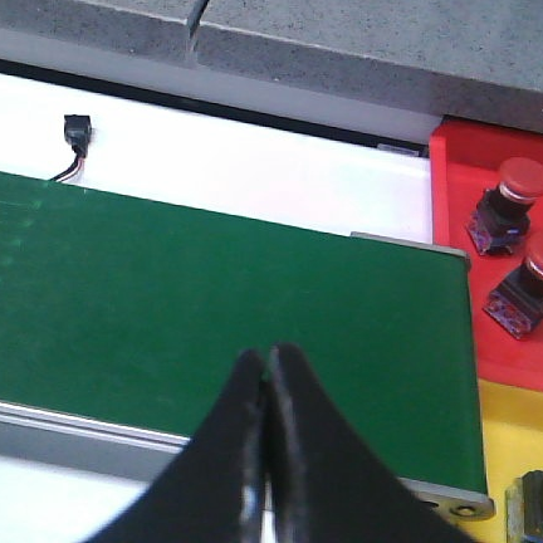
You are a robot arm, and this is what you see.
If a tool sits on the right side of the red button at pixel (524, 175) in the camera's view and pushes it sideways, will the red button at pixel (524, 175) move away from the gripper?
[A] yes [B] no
B
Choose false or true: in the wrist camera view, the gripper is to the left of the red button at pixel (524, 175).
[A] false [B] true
B
